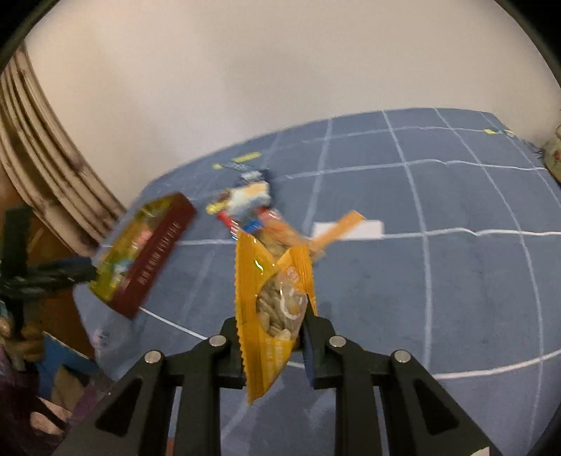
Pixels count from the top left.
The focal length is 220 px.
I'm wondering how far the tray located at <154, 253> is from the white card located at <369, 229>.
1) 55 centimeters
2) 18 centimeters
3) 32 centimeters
3
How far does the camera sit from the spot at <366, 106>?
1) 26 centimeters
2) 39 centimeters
2
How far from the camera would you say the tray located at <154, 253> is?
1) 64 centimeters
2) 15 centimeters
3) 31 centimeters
3
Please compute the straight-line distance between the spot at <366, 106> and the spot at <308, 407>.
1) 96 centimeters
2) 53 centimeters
2
